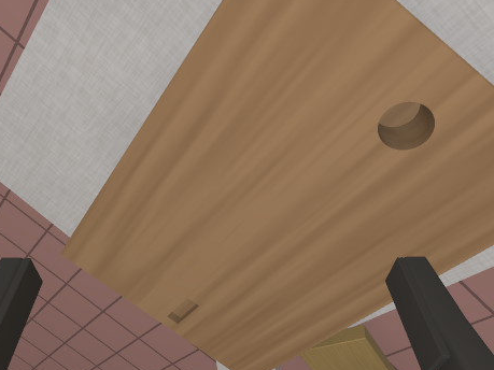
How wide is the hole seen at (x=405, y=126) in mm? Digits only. 15
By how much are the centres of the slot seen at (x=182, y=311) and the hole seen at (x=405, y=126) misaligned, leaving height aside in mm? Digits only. 120
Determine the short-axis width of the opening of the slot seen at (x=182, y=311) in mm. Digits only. 6
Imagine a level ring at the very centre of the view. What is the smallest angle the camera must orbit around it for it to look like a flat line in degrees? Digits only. 57
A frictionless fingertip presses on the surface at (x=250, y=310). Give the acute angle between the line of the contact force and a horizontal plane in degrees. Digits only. 90
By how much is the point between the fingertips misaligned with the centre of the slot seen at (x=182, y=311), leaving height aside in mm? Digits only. 69
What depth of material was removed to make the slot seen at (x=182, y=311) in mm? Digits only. 4
